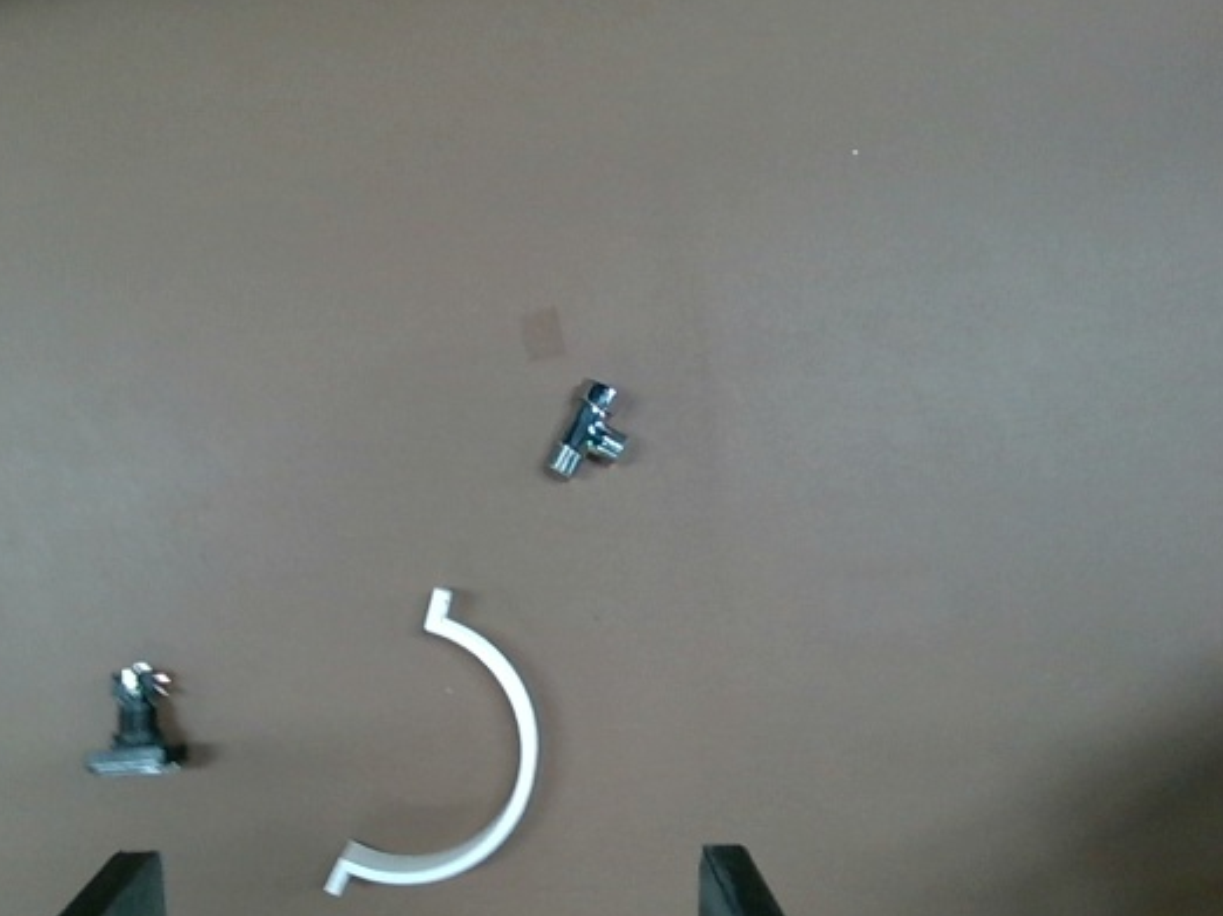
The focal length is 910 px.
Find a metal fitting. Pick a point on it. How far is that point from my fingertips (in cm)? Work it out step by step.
Where the fingertips would meet: at (437, 868), depth ≈ 16.4 cm
Metal fitting: at (593, 439), depth ≈ 53.4 cm
Ahead = object depth − fingertip depth = 53.4 − 16.4 = 37.0 cm
Right of the fingertips ≈ 6.8 cm
Down from the fingertips ≈ -11.3 cm
Straight-line distance = √(ahead² + right² + down²) = √(37.0² + 6.8² + (-11.3)²) = 39.3 cm
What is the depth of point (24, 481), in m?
0.579
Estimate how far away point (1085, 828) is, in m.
0.520
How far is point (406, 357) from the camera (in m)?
0.557
